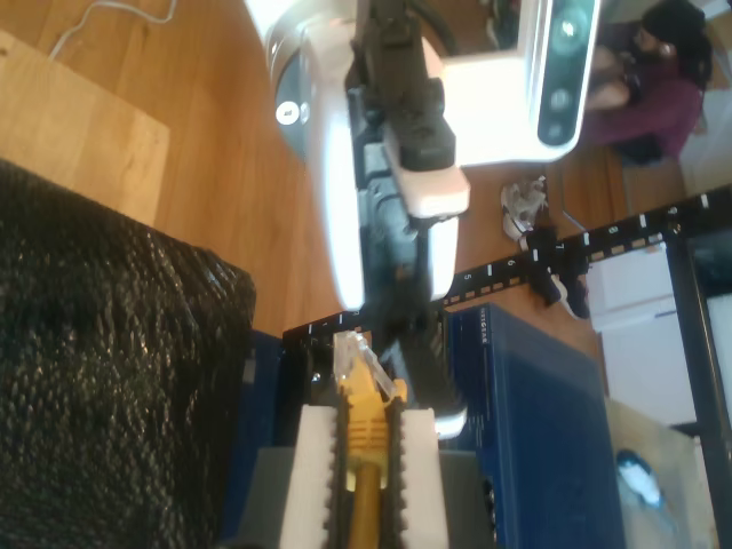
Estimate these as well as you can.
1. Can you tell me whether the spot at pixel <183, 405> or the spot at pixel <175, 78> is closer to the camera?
Comparing the spot at pixel <183, 405> and the spot at pixel <175, 78>, the smaller distance from the camera belongs to the spot at pixel <183, 405>.
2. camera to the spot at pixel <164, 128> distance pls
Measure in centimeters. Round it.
The spot at pixel <164, 128> sits 78cm from the camera.
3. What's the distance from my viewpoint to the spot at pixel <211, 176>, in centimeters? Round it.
In camera coordinates, the spot at pixel <211, 176> has a depth of 187cm.
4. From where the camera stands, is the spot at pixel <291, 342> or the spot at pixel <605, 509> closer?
In the depth comparison of the spot at pixel <291, 342> and the spot at pixel <605, 509>, the closer one is the spot at pixel <605, 509>.
